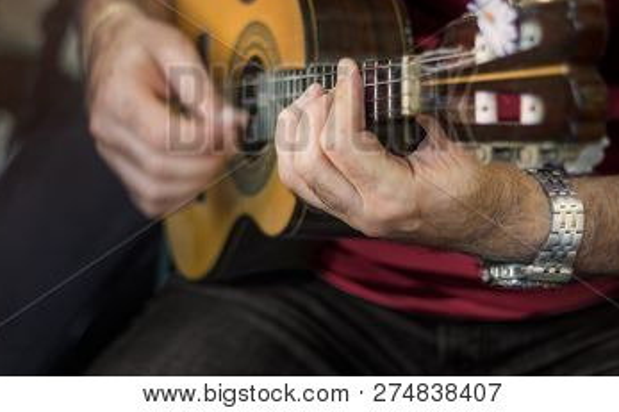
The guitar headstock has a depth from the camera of 79.8 centimetres.
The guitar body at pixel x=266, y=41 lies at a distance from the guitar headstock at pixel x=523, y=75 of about 26.1 centimetres.
